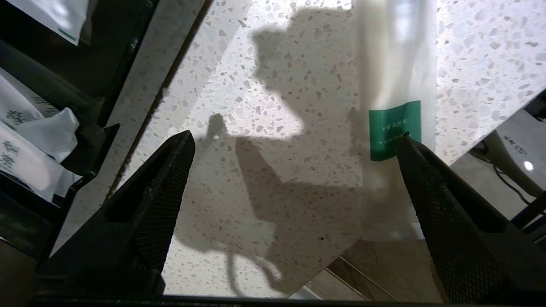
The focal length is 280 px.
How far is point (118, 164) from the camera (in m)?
0.185
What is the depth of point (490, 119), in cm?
14.1
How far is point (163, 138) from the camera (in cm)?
18.1
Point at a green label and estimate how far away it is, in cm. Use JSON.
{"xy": [395, 120], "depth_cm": 14.1}
